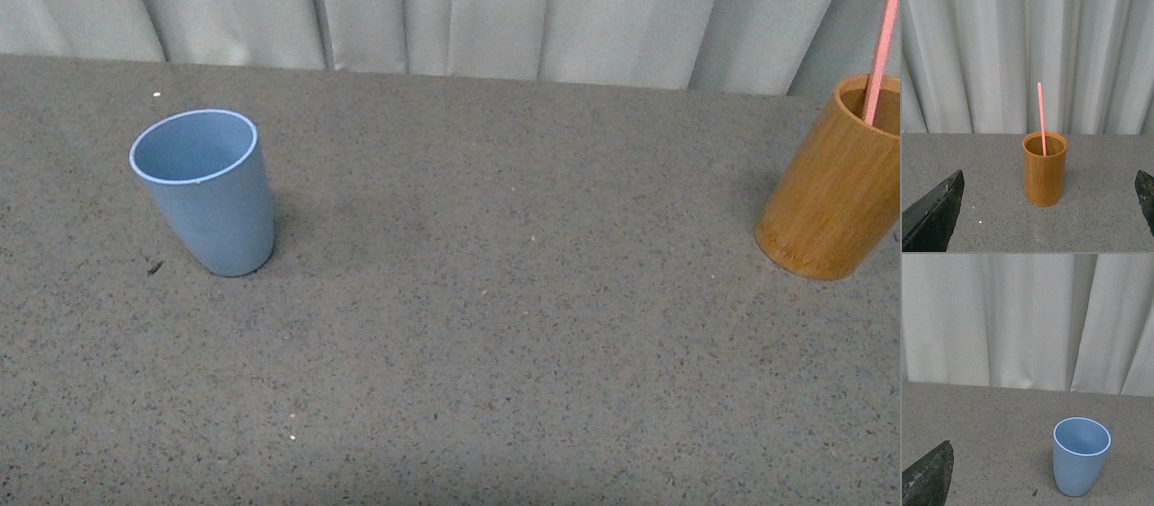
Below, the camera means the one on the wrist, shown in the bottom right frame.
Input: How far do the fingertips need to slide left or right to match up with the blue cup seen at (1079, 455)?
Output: Right by 4.4 cm
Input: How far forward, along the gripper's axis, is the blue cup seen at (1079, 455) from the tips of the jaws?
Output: 18.5 cm
